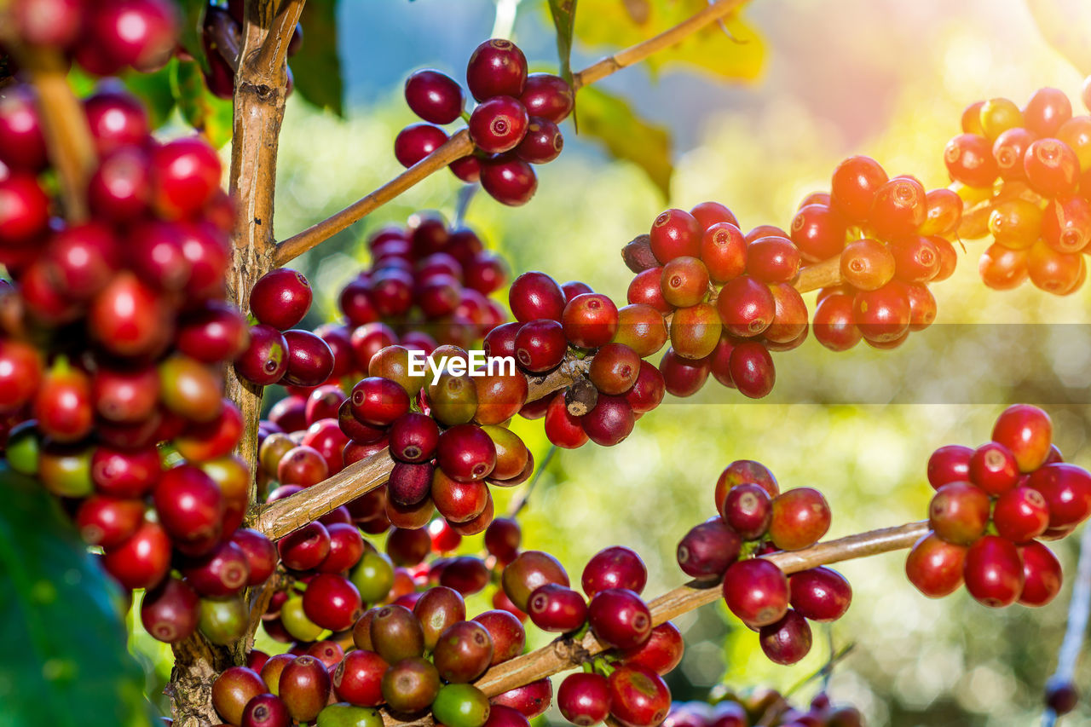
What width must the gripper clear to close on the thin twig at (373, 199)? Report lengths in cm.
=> 0.4 centimetres.
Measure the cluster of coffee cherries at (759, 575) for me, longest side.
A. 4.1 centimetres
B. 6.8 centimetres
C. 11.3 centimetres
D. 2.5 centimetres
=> A.
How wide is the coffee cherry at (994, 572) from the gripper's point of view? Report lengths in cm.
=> 1.2 centimetres.
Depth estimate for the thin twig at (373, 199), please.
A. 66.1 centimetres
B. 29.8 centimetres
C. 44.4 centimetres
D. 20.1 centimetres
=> B.
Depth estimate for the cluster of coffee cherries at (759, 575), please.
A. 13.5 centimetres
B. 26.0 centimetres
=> B.
